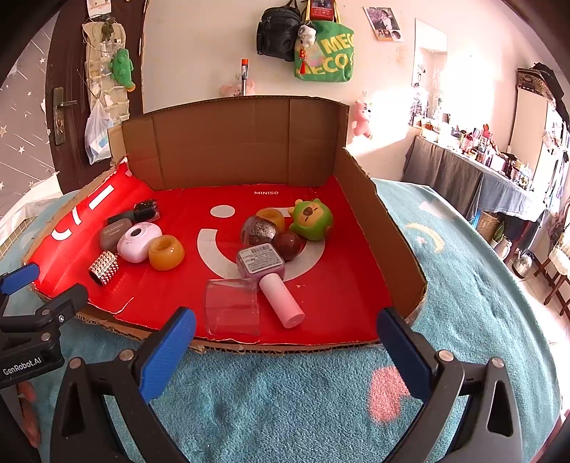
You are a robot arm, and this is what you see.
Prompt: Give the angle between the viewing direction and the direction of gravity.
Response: 54°

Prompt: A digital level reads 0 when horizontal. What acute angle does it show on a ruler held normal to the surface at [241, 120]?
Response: 0°

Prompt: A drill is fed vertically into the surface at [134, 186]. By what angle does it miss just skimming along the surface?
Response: 49°

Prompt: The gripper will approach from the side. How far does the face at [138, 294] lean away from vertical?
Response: 89°

